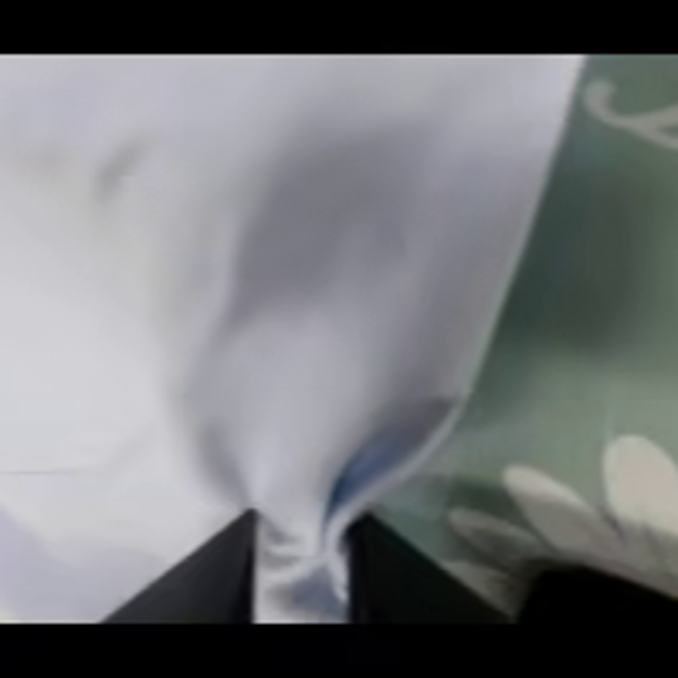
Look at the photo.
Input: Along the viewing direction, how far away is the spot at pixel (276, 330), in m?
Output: 0.155m
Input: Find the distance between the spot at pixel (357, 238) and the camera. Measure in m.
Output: 0.136m
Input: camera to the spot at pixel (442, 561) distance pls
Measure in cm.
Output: 18.4cm
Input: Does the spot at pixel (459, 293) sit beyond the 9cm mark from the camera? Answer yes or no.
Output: yes
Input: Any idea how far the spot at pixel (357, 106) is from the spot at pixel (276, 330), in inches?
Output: 2.0in
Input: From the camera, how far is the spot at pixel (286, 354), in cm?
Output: 15.8cm
